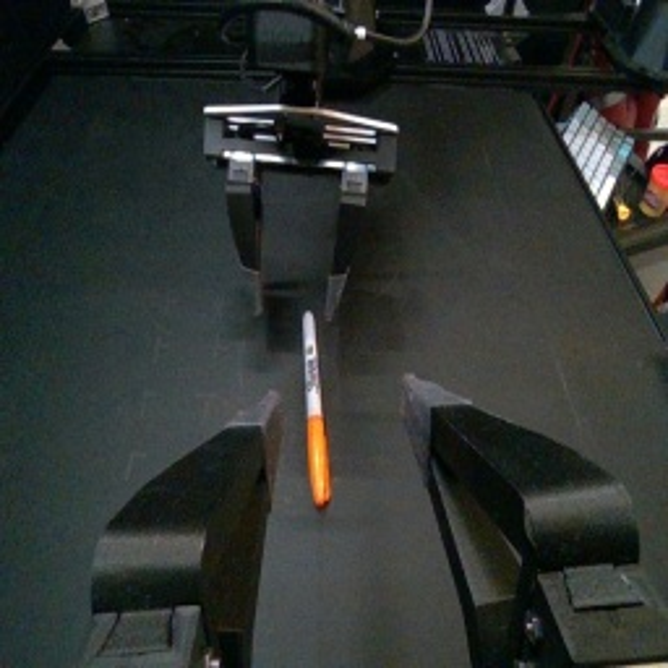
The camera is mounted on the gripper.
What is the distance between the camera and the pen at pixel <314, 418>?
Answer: 0.310 m.
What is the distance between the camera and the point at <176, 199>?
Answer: 0.441 m.
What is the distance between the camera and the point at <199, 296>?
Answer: 0.377 m.
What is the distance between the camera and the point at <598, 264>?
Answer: 0.422 m.
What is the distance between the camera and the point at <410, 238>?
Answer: 0.428 m.
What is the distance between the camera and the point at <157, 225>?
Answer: 0.420 m.
